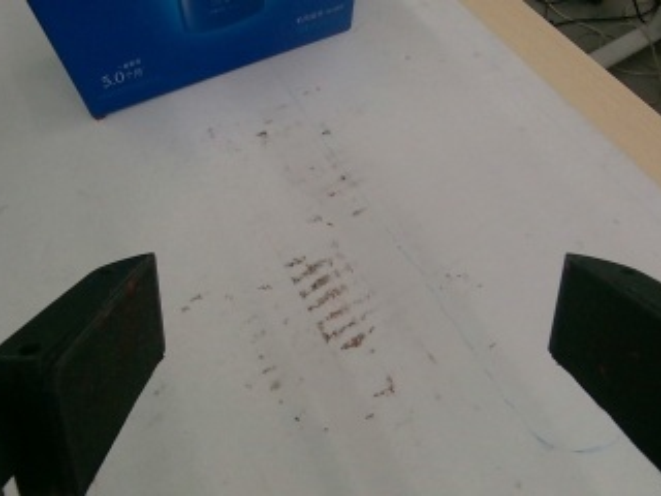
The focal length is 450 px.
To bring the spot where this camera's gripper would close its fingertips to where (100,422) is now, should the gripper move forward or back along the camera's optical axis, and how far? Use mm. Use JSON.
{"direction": "back", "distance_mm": 43}

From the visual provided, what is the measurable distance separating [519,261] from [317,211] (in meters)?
0.143

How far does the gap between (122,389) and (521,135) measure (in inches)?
14.37

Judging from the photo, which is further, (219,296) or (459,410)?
(219,296)

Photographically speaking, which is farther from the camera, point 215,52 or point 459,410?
point 215,52

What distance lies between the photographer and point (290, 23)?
383 millimetres

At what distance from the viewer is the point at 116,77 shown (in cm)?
33.9

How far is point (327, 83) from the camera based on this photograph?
15.26 inches

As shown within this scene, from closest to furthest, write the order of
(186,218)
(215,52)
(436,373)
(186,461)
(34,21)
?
(186,461), (436,373), (186,218), (215,52), (34,21)

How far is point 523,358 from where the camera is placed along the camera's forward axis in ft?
0.913

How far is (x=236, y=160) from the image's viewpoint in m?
0.343

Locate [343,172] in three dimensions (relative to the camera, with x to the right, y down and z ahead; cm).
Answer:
(1.0, -5.7, 34.1)

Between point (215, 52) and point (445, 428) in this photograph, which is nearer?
point (445, 428)

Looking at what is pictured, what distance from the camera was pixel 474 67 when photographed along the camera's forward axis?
1.327 ft

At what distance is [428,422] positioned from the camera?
258 millimetres

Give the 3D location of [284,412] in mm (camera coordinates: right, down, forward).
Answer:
(-27, 94, 257)

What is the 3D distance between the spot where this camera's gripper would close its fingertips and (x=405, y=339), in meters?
0.180

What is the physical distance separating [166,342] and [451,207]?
0.708 ft

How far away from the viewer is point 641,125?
0.388 meters

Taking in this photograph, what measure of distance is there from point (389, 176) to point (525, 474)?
21.0cm

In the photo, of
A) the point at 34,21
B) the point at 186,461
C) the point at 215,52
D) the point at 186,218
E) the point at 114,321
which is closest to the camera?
the point at 114,321

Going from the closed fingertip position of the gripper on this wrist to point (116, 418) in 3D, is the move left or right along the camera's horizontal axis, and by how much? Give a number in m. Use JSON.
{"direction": "left", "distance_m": 0.041}

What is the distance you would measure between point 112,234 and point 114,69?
12.9cm

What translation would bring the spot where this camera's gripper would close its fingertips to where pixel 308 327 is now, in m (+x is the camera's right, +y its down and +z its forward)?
(-0.018, 0.043, 0.169)

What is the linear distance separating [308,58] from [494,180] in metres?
0.196

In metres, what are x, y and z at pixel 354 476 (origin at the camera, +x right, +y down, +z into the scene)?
(0.013, 0.123, 0.243)

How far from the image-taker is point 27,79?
37.8 centimetres
